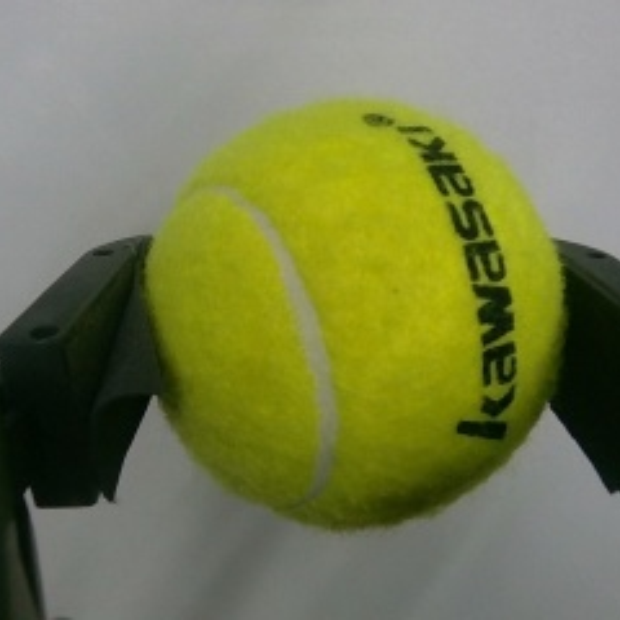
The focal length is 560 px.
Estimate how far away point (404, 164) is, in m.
0.063
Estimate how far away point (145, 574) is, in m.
0.157
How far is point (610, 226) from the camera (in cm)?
17.2
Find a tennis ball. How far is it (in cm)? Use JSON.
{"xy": [355, 275], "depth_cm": 5.8}
